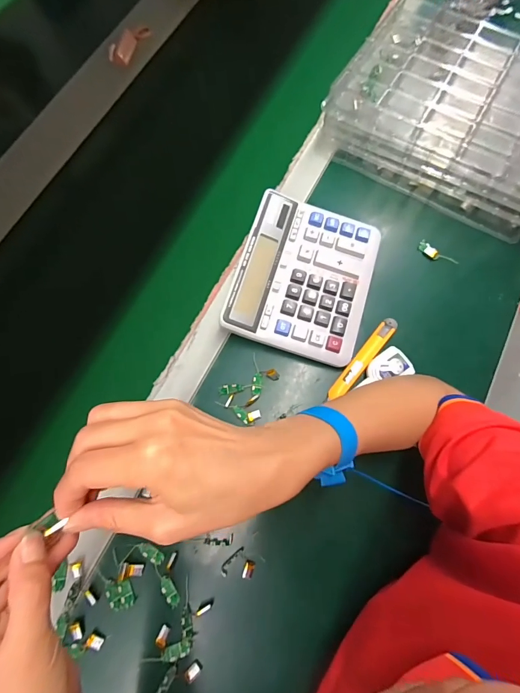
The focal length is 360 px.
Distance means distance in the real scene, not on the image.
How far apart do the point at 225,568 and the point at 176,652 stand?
82 millimetres

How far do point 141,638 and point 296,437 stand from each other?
0.281 metres

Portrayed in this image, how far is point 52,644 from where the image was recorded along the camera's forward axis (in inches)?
7.45

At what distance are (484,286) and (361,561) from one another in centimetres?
34.6

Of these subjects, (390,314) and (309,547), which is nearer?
(309,547)

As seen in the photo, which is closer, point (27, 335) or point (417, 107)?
point (417, 107)

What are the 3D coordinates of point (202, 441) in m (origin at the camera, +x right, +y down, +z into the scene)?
(-0.032, 0.053, 0.200)

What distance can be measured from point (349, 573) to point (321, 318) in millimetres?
269

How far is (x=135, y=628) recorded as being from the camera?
350mm

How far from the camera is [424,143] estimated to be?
0.437 metres

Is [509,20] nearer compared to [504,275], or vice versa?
[504,275]

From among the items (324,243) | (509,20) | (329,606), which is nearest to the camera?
(329,606)

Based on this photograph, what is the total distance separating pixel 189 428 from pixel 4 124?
1.135m

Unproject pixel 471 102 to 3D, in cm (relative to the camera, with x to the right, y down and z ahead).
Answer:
(26.5, -30.6, 44.7)

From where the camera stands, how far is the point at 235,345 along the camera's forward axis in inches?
17.07

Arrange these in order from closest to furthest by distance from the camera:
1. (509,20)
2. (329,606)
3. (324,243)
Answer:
(329,606), (324,243), (509,20)

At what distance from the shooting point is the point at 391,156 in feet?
1.535

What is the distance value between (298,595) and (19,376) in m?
0.663

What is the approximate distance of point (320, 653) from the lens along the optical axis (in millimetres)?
343

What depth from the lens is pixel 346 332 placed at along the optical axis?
417 millimetres

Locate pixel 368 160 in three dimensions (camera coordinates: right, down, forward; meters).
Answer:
(0.148, -0.254, 0.489)

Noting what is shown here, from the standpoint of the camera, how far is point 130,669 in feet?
1.112

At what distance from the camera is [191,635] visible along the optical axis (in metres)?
0.347
